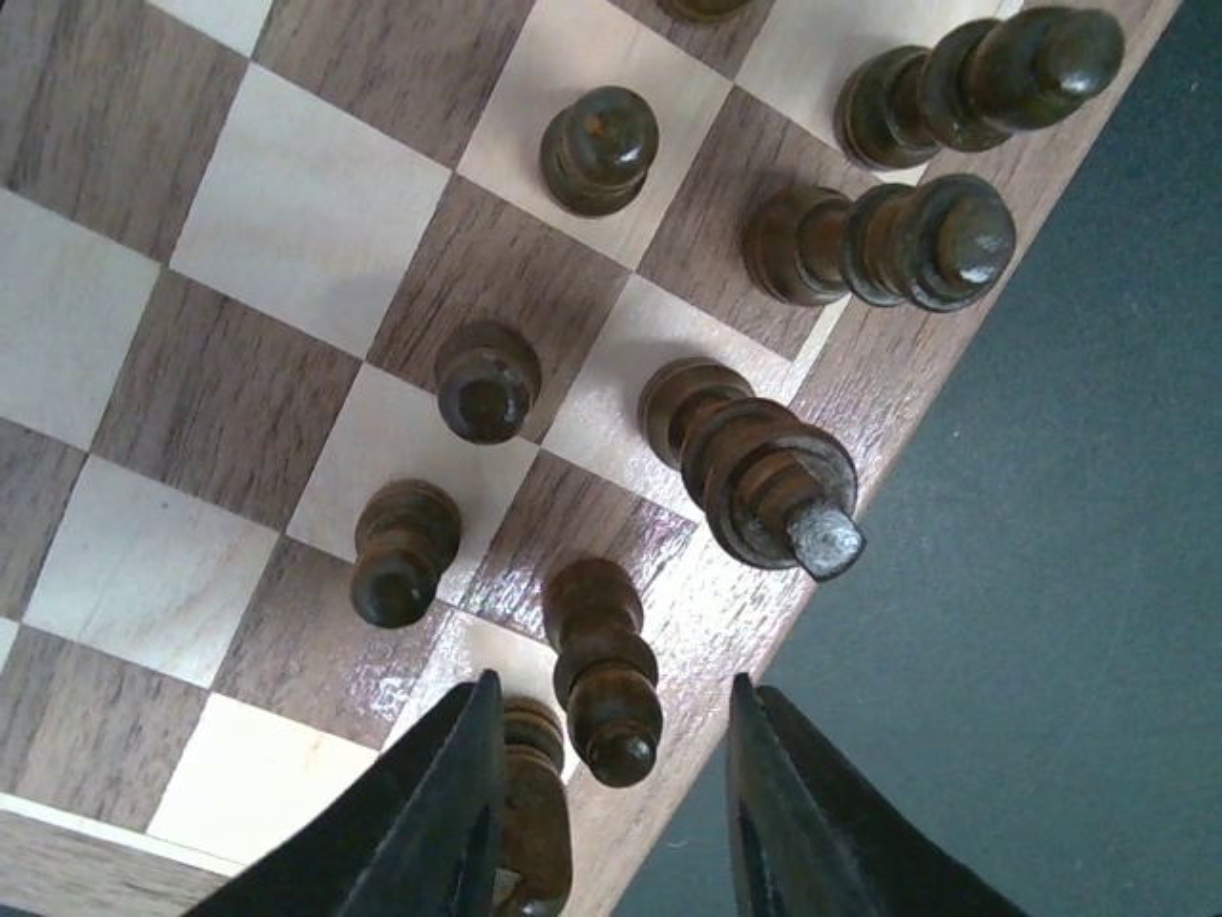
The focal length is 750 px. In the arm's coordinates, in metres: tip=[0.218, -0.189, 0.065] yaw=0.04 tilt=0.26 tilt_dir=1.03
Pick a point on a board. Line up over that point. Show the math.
Board: pixel (264, 195)
Going straight down, the gripper lands at: (618, 722)
Error right in the image: about -0.045 m
Error up in the image: about 0.067 m
Image right, in the arm's axes = (cos(yaw), sin(yaw)) = (cos(0.04), sin(0.04)) = (0.999, 0.040)
Image up, in the arm's axes = (-sin(yaw), cos(yaw)) = (-0.040, 0.999)
Move = error right * image right + error up * image up = -0.045 * (0.999, 0.040) + 0.067 * (-0.040, 0.999) = (-0.048, 0.065) m
Goal = tip + move = (0.218, -0.189) + (-0.048, 0.065) = (0.170, -0.124) m
Distance to move = sqrt((-0.048)^2 + 0.065^2) = 0.081 m
Lined up already (within 0.02 m)? 0.081 >= 0.02, so no
